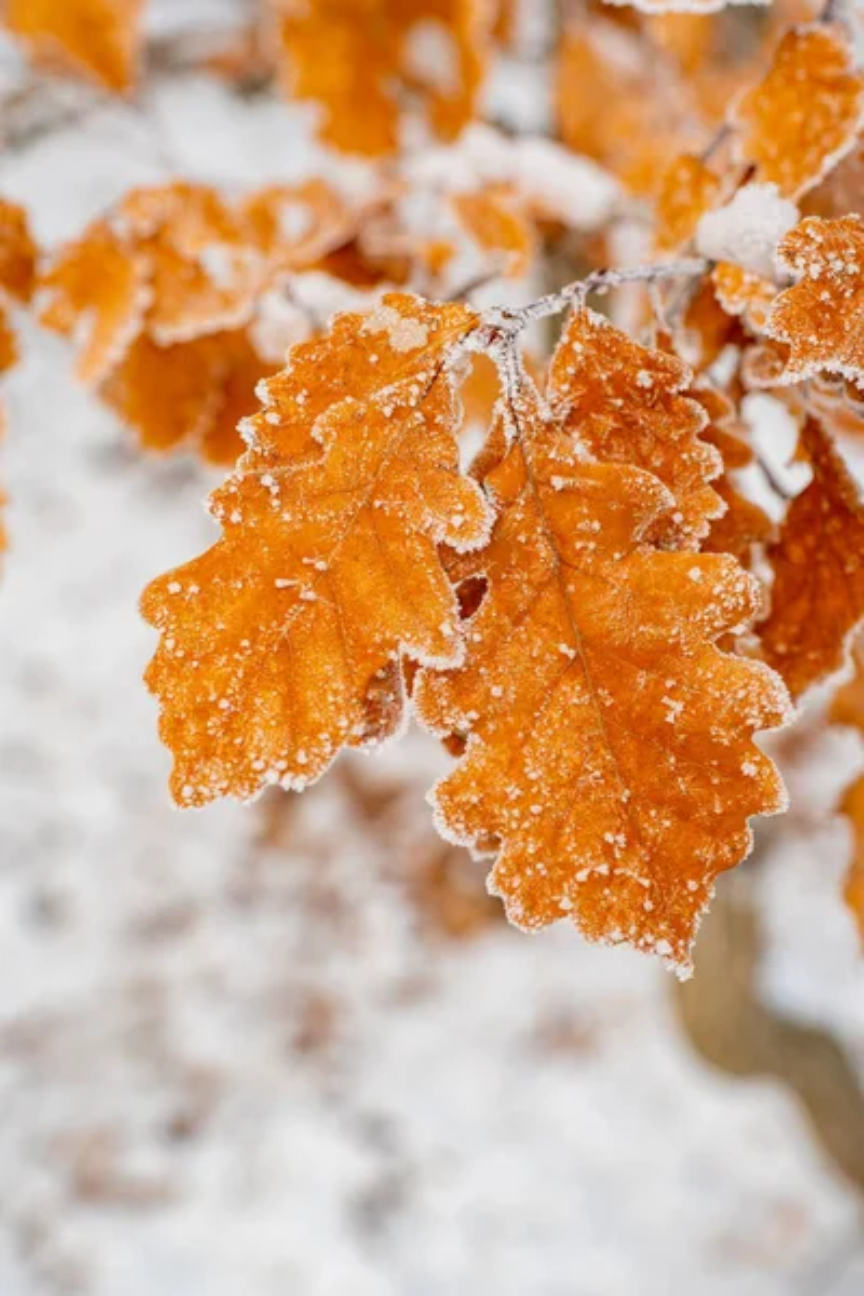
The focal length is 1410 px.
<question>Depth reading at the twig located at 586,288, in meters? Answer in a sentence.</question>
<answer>I'd estimate 0.23 metres.</answer>
